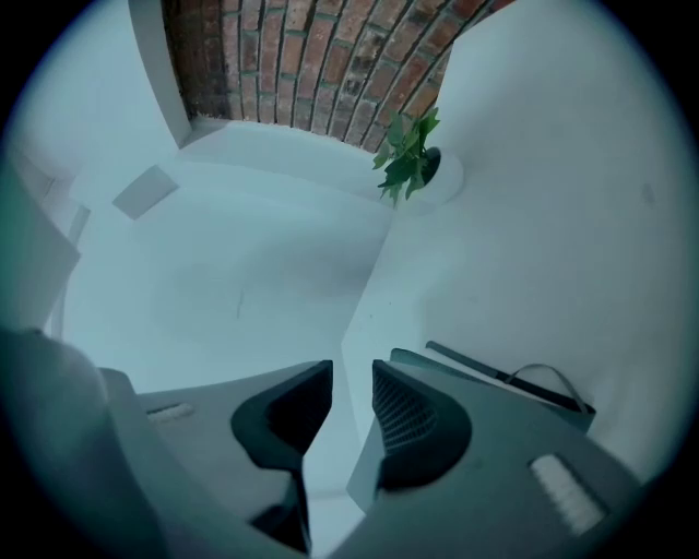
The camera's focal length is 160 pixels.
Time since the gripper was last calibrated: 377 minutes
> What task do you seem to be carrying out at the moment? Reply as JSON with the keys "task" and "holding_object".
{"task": "unclear; the open gripper is held over a pale surface", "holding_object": false}
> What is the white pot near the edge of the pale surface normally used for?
Holding a plant
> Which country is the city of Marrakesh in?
Morocco
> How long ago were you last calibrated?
377 minutes
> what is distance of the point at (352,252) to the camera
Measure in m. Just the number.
0.571
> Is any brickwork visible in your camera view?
Yes, there is.
